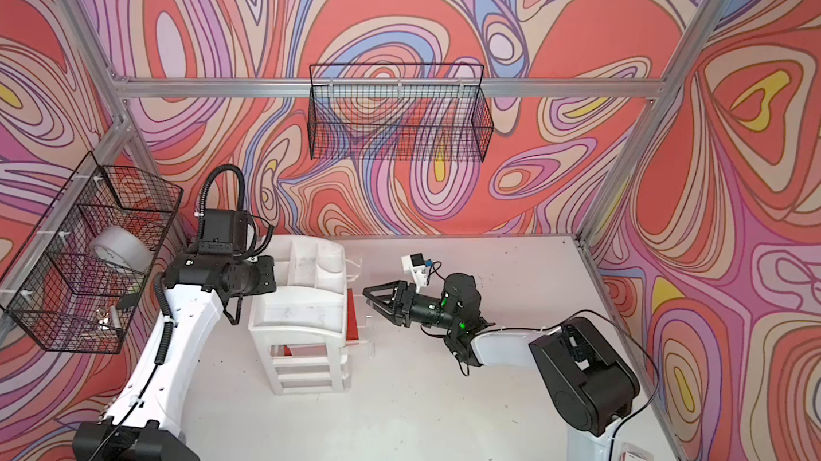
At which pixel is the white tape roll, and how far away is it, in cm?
(119, 247), 74.9 cm
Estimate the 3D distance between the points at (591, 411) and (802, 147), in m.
0.548
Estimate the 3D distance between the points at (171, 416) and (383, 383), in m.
0.557
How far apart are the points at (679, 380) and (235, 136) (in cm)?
114.6
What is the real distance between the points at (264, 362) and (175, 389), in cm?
36.7
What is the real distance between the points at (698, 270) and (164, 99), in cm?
118.7
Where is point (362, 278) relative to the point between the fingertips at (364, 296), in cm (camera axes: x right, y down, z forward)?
-0.4, -3.8, 8.4
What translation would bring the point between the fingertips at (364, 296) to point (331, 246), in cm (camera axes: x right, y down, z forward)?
-7.0, -10.6, 2.1
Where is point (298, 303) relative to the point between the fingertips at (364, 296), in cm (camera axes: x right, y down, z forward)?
-13.1, 1.1, -3.2
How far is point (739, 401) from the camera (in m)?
0.747
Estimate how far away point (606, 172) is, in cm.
110.7
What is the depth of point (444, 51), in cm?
89.1
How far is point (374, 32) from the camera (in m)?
0.860
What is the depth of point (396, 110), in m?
0.984
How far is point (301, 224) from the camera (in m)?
1.226
